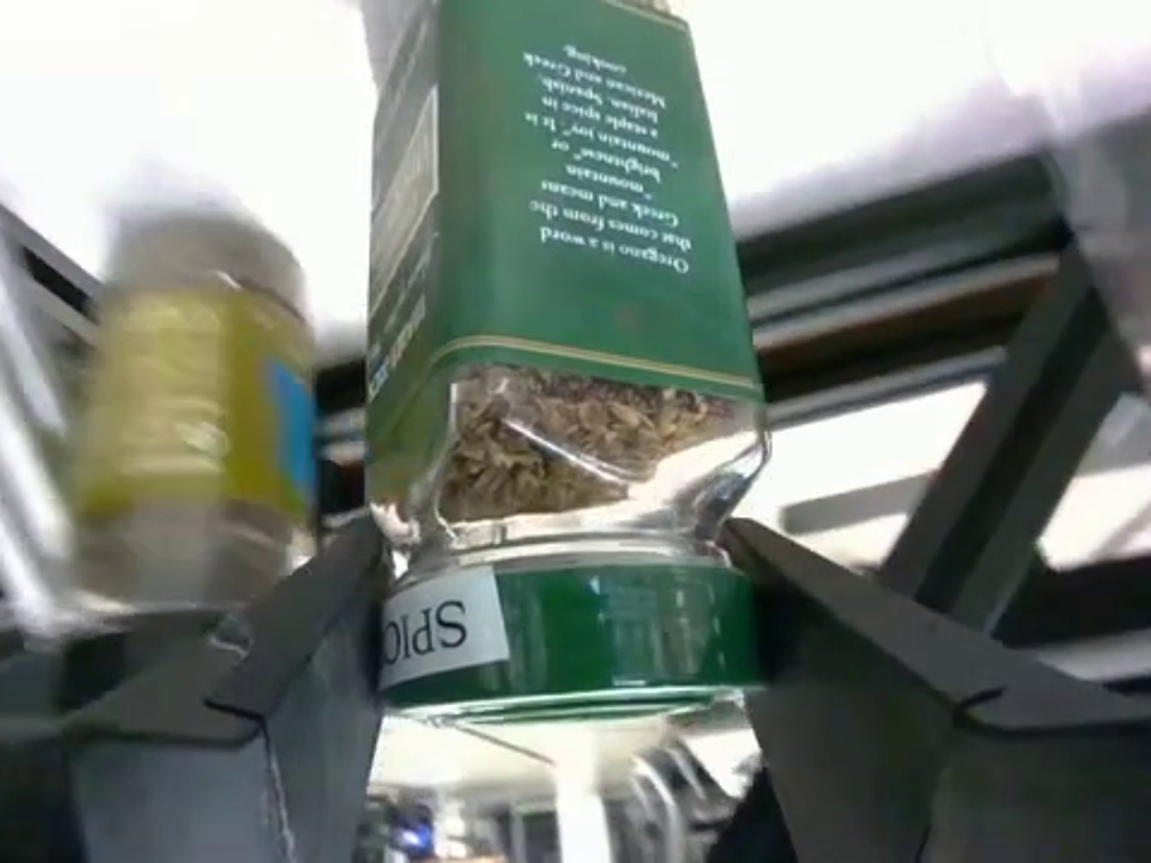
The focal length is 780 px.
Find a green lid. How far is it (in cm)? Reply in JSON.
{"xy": [603, 638], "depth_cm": 7.5}
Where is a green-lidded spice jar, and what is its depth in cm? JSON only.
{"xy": [569, 444], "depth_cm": 8.2}
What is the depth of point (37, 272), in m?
0.16
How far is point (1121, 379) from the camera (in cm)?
15.0
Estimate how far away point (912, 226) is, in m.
0.18
